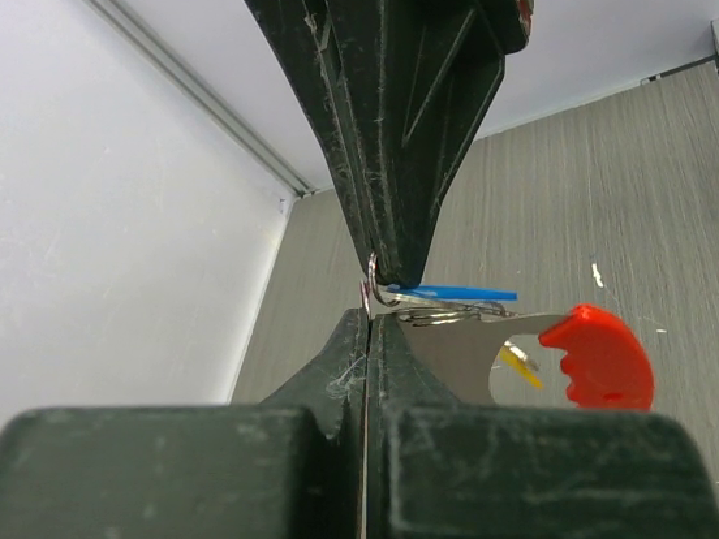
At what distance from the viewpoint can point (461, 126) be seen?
15.2 cm

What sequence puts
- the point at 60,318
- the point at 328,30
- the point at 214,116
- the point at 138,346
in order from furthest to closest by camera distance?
the point at 214,116 > the point at 138,346 > the point at 60,318 > the point at 328,30

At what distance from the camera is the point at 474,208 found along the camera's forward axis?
70.2 centimetres

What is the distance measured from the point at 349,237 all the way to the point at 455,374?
68.2 centimetres

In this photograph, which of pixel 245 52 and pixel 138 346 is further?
pixel 245 52

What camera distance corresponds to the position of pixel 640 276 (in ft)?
1.682

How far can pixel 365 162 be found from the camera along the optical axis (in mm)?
128

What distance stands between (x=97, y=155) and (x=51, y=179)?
0.247 feet

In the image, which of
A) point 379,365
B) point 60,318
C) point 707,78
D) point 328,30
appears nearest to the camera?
point 379,365

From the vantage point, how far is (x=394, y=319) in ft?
0.445

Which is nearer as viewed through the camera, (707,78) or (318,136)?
(318,136)

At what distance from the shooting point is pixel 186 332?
792 mm

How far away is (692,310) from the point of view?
465 mm

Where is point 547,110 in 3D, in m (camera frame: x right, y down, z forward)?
(0.272, -0.231, 0.725)

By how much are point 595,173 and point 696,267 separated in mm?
177

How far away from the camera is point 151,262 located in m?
0.764

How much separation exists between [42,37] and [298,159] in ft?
1.436

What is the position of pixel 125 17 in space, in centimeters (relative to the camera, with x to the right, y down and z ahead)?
(-35.4, -38.2, 77.1)

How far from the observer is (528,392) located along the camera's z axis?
0.521 m

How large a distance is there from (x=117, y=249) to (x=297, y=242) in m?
0.301

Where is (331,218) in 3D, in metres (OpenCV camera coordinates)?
(-0.048, -0.090, 0.896)

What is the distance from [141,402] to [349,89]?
27.76 inches

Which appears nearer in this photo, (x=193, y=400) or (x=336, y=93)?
(x=336, y=93)
